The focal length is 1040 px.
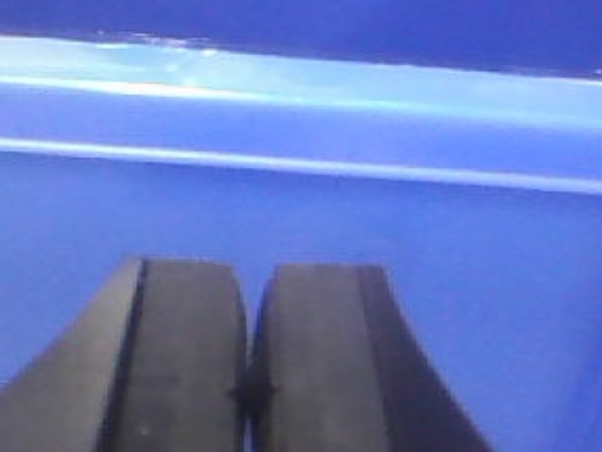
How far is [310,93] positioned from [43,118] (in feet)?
0.139

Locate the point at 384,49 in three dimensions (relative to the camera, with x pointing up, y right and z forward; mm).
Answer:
(85, 40, 498)

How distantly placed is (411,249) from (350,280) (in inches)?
3.10

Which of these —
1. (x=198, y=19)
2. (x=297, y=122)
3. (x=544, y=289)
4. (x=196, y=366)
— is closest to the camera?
(x=196, y=366)

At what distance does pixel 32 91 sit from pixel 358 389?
95 millimetres

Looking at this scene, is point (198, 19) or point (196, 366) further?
point (198, 19)

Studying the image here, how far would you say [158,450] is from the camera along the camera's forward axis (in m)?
0.088

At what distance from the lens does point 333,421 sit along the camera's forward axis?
0.296 ft

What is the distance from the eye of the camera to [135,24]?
47.4cm

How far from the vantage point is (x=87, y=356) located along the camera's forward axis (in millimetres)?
97

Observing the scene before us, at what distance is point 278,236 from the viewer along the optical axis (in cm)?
18.7

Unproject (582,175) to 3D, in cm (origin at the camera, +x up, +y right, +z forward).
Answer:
(0.8, 4.5, 17.3)

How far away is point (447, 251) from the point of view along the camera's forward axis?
0.642 feet

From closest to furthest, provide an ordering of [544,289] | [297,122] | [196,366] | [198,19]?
[196,366] → [297,122] → [544,289] → [198,19]

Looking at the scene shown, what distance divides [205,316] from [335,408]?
0.022m

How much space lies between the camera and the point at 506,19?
0.501 metres

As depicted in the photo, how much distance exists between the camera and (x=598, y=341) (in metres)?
0.228

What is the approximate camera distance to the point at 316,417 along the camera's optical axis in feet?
0.297

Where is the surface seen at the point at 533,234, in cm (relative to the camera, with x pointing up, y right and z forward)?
(-0.1, 4.3, 19.9)

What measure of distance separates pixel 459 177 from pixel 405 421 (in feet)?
0.275

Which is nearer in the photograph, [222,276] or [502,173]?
[222,276]

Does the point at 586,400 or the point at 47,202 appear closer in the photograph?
the point at 47,202
